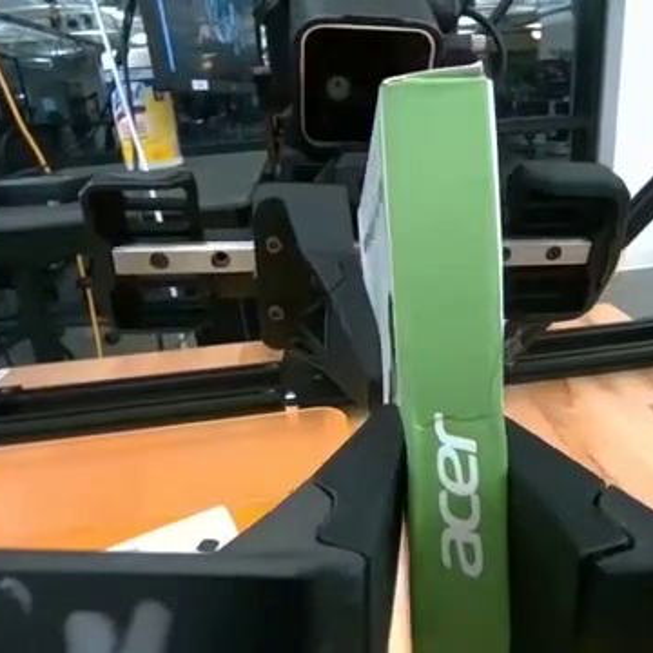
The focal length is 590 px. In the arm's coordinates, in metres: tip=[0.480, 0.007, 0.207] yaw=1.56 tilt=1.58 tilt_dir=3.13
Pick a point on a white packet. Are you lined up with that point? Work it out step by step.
White packet: pixel (173, 532)
Spot straight below the gripper: below the image
Gap right in the image ≈ -0.159 m
Gap up in the image ≈ 0.210 m
Image right, in the arm's axes = (cos(yaw), sin(yaw)) = (cos(1.56), sin(1.56)) = (0.011, 1.000)
Image up, in the arm's axes = (-sin(yaw), cos(yaw)) = (-1.000, 0.011)
Move = gap right * image right + gap up * image up = -0.159 * (0.011, 1.000) + 0.210 * (-1.000, 0.011) = (-0.212, -0.157) m
Target = tip + move = (0.480, 0.007) + (-0.212, -0.157) = (0.268, -0.150) m
Length of the move = sqrt((-0.212)^2 + (-0.157)^2) = 0.264 m
Lined up (within 0.02 m)? 0.264 >= 0.02, so no
